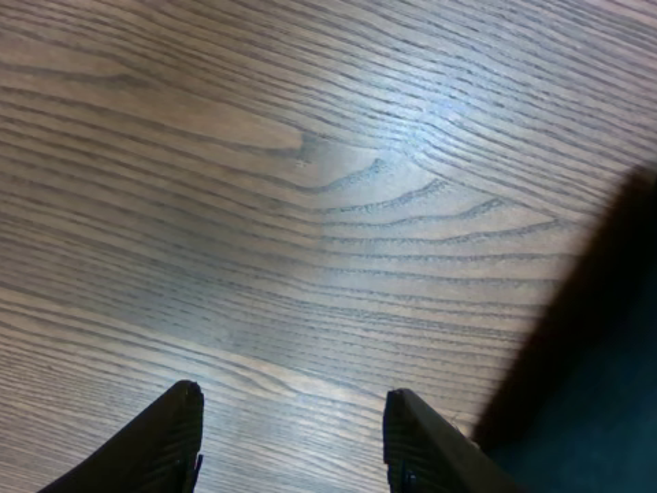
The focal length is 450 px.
Between the point at (199, 103) and the point at (65, 460), which is at greater depth?
=> point at (65, 460)
What distance separates the point at (78, 323) from the camera? Use millimetres. Number only.
=> 226
Can you estimate how far the point at (199, 103) is from the point at (175, 364)? Use millimetres. Number only.
=> 138
